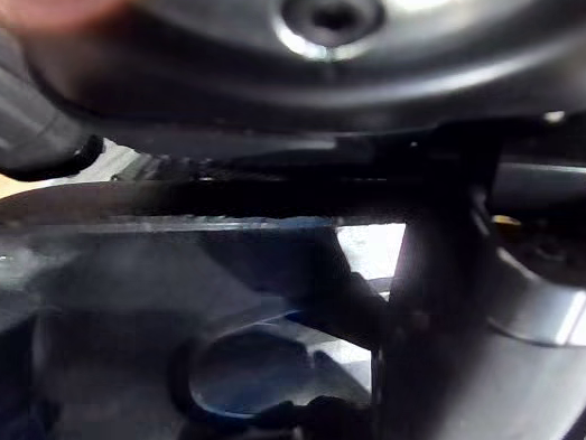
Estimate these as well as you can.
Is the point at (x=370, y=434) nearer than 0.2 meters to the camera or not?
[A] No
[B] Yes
[B] Yes
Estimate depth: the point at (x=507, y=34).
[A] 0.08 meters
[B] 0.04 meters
[B] 0.04 meters
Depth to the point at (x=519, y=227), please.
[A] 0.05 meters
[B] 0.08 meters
[A] 0.05 meters
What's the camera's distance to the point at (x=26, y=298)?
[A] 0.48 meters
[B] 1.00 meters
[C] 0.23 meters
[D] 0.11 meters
[D] 0.11 meters
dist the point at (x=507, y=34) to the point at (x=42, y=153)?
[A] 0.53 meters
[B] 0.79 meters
[A] 0.53 meters
